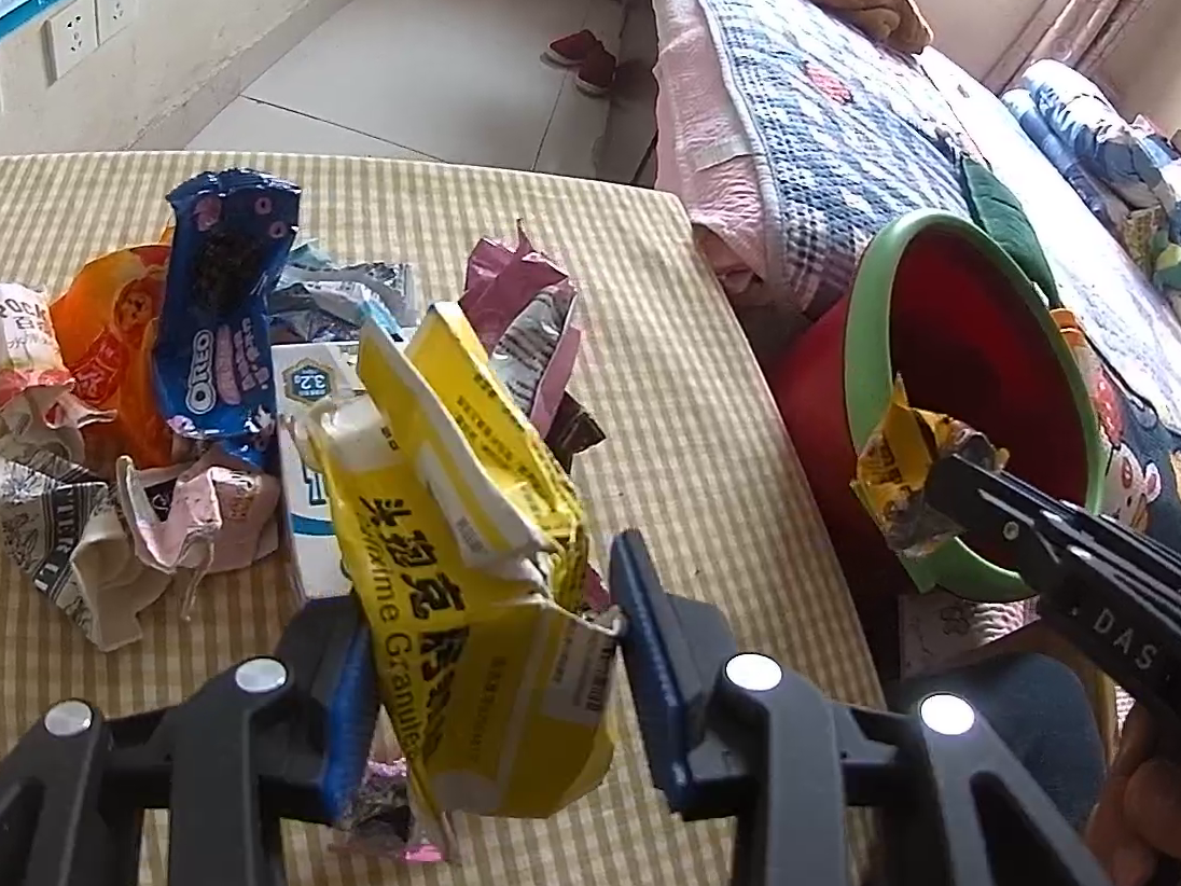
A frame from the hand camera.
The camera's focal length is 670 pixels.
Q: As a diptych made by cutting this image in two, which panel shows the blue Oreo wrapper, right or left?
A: left
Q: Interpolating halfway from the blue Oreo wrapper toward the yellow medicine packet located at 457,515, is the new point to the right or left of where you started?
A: right
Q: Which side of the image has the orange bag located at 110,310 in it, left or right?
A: left
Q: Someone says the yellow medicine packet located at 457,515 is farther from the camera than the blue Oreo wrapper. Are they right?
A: no
